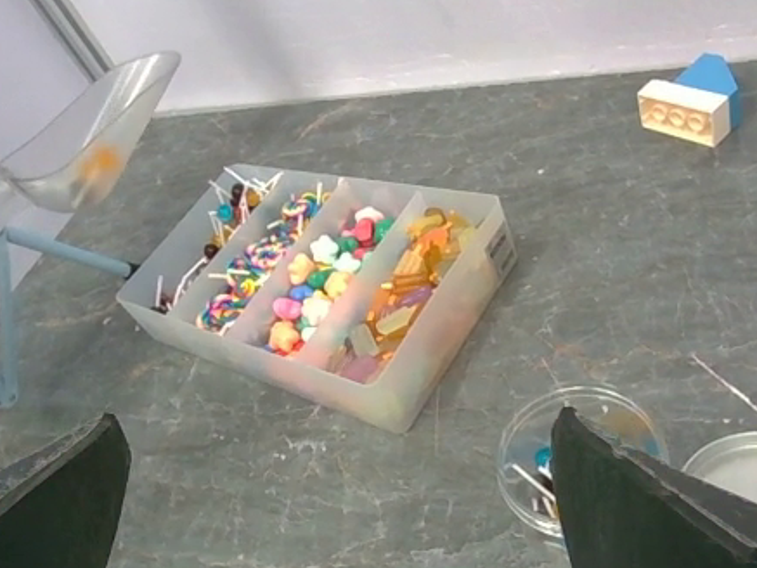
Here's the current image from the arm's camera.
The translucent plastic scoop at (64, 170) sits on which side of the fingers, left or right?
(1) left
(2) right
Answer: (1)
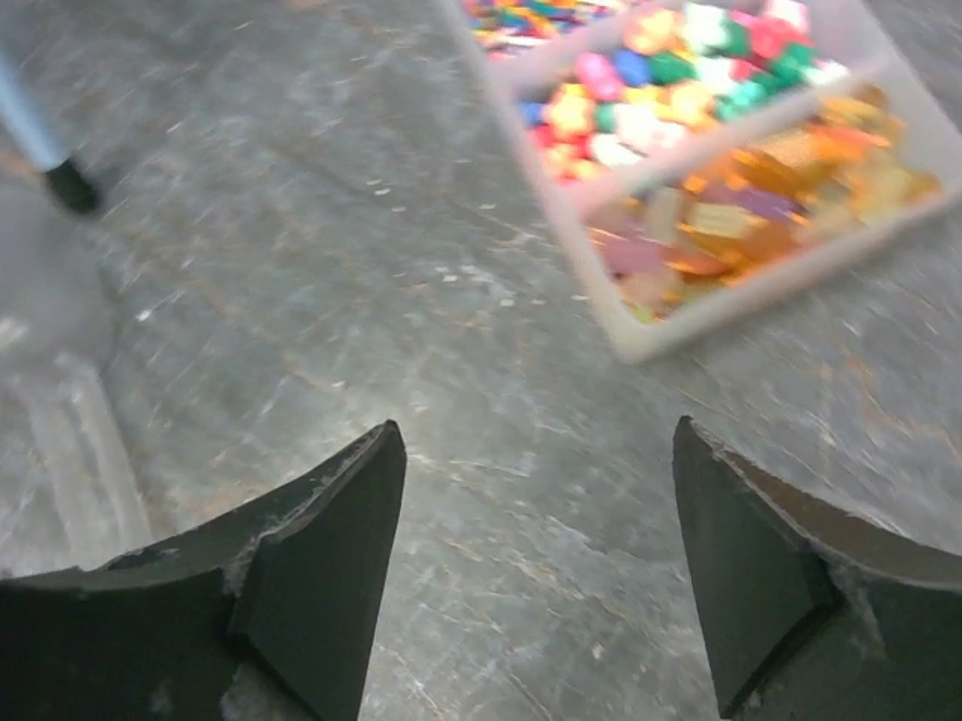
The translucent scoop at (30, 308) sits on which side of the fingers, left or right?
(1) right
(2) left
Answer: (2)
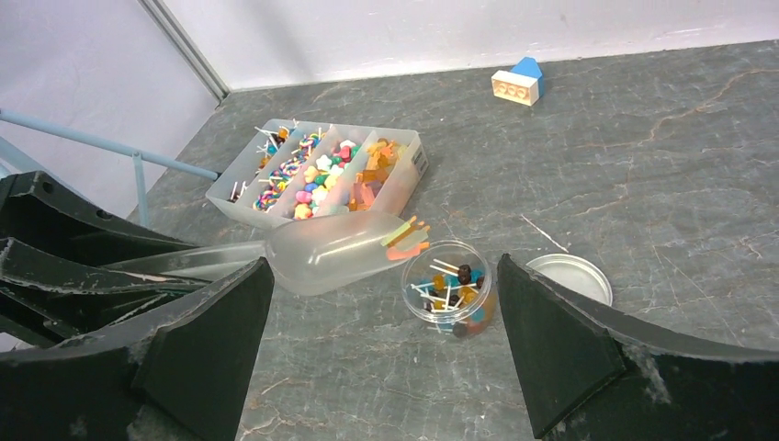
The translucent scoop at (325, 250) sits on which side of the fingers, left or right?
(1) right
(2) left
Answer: (2)
